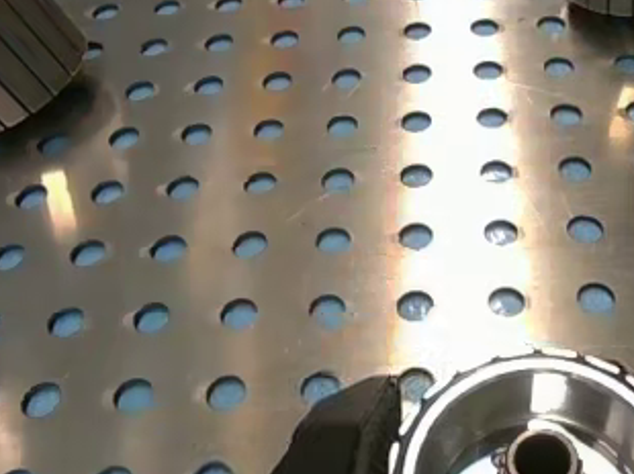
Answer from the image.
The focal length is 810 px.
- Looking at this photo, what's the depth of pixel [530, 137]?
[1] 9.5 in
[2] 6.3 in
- 2
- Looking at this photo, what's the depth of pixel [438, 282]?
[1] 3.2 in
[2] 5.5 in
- 2
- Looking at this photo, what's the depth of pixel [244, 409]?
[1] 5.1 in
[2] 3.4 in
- 1
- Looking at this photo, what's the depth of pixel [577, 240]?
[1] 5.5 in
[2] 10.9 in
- 1
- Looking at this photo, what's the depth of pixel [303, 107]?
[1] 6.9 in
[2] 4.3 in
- 1
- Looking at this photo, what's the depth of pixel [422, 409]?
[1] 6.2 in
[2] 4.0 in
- 2
